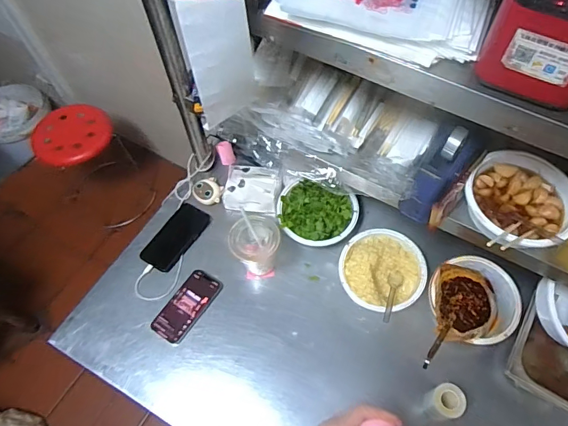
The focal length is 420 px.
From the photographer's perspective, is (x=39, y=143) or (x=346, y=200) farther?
(x=39, y=143)

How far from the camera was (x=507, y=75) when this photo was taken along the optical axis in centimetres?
43.5

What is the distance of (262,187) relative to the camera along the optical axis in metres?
0.917

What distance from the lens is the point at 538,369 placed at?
0.746m

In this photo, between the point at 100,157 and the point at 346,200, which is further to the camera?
the point at 100,157

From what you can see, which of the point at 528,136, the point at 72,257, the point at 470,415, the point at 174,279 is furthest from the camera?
the point at 72,257

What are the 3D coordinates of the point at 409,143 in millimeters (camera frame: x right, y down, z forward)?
(216, -119, 699)

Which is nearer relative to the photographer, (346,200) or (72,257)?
(346,200)

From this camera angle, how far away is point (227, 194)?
0.928 metres

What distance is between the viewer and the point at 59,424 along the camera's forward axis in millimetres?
1427

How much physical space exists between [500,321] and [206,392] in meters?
0.567

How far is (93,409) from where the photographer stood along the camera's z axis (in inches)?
57.30

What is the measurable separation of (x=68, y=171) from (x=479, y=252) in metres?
1.819

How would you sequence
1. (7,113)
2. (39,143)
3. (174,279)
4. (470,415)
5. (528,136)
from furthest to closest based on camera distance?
(7,113), (39,143), (174,279), (470,415), (528,136)

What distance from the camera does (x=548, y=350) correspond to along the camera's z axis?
75.1cm

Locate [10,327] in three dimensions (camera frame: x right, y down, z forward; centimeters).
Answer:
(-92.3, 39.0, 149.7)

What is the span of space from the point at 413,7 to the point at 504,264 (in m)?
0.533

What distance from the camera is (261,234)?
79.9cm

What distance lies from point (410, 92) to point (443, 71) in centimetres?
4.9

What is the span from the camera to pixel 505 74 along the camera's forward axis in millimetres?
436

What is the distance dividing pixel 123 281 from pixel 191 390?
264 mm

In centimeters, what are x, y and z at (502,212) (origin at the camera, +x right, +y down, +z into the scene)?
(34.9, -0.1, 63.7)

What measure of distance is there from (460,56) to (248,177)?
0.562m
